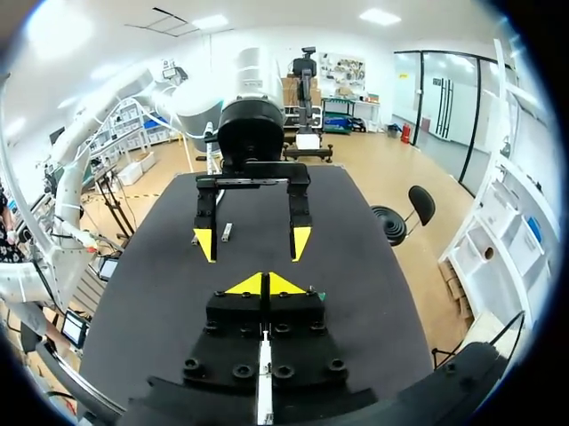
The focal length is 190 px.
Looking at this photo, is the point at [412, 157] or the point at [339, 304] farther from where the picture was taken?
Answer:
The point at [412, 157] is further.
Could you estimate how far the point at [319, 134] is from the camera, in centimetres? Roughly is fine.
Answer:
Its depth is about 297 cm.
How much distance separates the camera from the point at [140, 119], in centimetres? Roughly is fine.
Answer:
349 cm or so.
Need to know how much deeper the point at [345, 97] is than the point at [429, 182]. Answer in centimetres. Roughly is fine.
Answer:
My estimate is 136 cm.
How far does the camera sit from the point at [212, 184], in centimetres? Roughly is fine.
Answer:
Around 21 cm.
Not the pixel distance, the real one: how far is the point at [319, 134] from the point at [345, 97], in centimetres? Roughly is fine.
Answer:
About 138 cm, straight-line.
